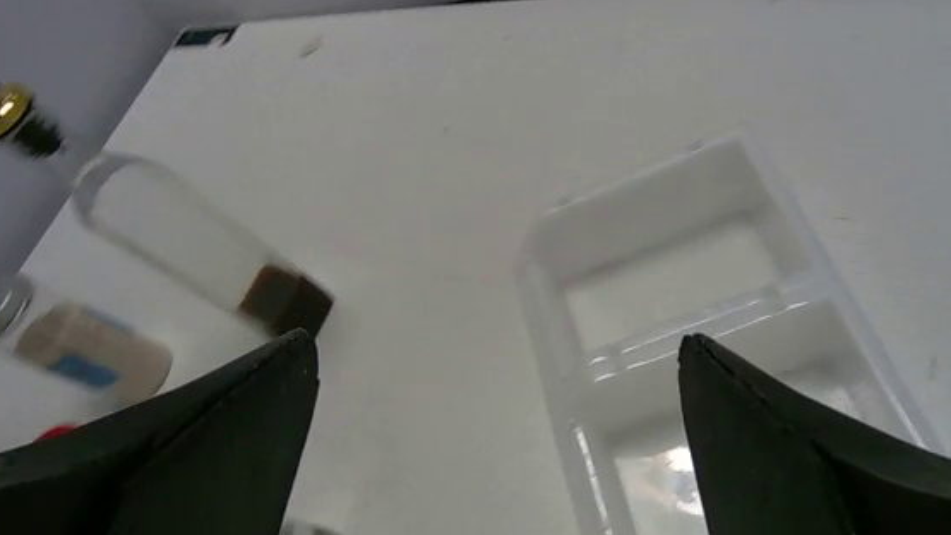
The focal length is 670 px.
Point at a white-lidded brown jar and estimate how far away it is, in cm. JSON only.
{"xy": [52, 333], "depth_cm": 50.7}
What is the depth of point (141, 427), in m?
0.089
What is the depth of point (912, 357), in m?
0.384
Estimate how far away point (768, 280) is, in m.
0.432
